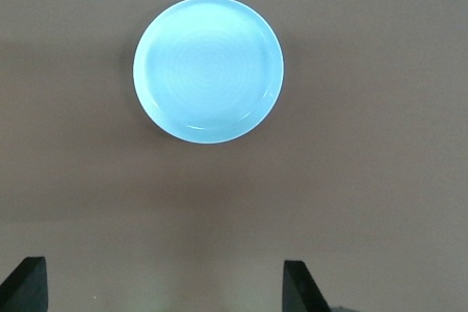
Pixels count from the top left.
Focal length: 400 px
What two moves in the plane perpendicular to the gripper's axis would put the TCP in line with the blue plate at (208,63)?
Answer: Right: 3.0 cm, then up: 9.4 cm
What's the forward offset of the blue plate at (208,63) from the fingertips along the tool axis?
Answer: 35.3 cm
